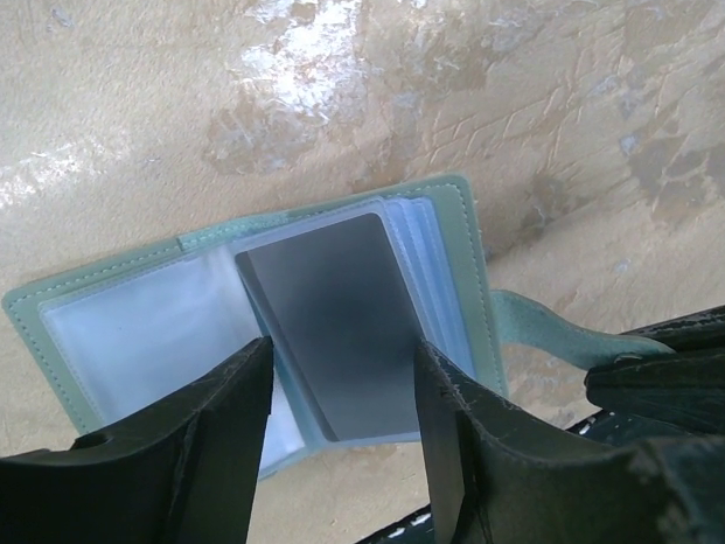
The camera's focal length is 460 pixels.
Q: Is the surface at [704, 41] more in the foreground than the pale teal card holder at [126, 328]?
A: No.
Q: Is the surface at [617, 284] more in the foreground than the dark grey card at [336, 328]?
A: No.
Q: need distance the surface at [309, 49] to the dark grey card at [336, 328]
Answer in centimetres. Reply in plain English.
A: Straight-line distance, the surface at [309, 49] to the dark grey card at [336, 328]: 9.4 centimetres.
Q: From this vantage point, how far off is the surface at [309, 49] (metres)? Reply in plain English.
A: Relative to the camera, the surface at [309, 49] sits at a depth of 0.151 metres.
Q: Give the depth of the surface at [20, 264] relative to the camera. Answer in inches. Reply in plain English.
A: In this image, the depth of the surface at [20, 264] is roughly 5.9 inches.
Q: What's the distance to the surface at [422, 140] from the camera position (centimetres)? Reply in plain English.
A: Measured from the camera, the surface at [422, 140] is 16.7 centimetres away.
